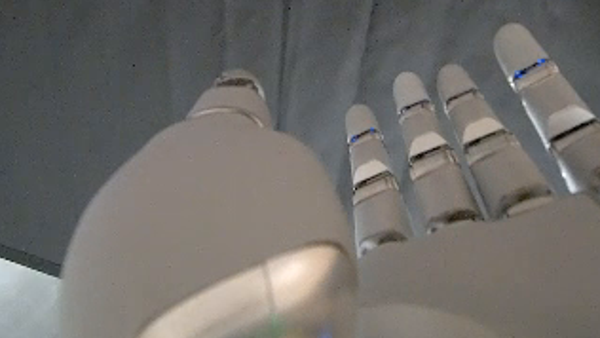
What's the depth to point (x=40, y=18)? Roughly 25.0 in.
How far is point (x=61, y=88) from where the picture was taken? Point (x=61, y=88) sits about 26.7 in away.
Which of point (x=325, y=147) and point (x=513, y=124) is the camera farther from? That would be point (x=325, y=147).
